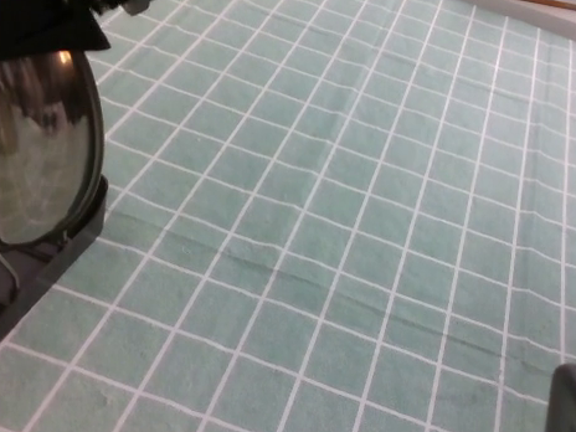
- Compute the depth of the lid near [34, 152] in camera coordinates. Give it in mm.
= 358
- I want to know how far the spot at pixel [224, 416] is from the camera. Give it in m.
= 0.41
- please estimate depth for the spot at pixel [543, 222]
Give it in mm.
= 610
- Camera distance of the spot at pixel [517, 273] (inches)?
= 22
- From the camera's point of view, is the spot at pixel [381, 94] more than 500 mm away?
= yes
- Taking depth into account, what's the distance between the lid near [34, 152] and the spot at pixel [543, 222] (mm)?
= 415
